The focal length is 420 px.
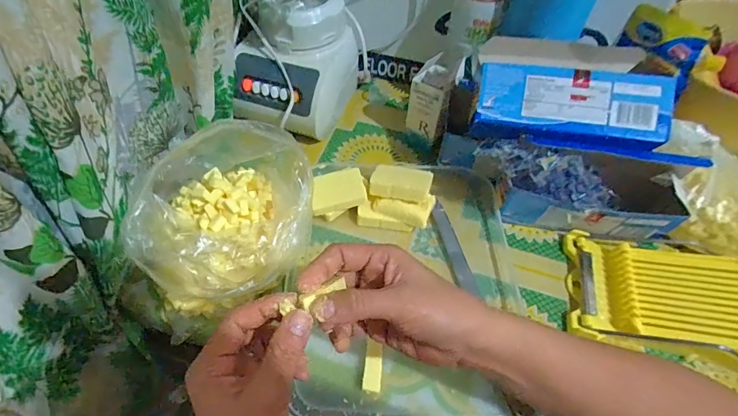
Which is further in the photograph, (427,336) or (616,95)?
(616,95)

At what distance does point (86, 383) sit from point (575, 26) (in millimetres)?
667

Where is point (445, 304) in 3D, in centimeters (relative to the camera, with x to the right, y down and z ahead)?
(4.9, 6.4, 28.1)

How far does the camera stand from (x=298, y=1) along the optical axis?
52.5 centimetres

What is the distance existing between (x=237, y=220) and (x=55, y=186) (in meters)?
0.156

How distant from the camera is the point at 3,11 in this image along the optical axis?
0.638ft

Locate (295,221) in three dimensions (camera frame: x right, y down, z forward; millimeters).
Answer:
(-68, 12, 374)

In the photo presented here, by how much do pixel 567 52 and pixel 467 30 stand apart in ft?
0.383

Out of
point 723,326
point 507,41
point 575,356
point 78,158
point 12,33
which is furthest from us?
point 507,41

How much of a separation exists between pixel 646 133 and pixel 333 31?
0.363m

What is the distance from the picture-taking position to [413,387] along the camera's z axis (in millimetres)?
390

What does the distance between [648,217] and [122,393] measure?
2.057 feet

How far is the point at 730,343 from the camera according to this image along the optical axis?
0.413 m

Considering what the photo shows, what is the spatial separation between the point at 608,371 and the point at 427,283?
0.150 metres

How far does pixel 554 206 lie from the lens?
18.51 inches

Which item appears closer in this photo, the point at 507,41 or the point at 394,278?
the point at 394,278

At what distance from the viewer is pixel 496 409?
0.384 m

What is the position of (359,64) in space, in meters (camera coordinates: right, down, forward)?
(-0.017, -0.206, 0.611)

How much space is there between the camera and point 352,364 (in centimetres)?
38.8

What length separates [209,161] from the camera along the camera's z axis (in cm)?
42.0

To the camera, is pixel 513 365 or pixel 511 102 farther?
pixel 511 102

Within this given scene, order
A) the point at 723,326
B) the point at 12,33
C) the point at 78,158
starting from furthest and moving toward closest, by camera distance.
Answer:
1. the point at 723,326
2. the point at 78,158
3. the point at 12,33

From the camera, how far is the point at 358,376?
1.253 feet
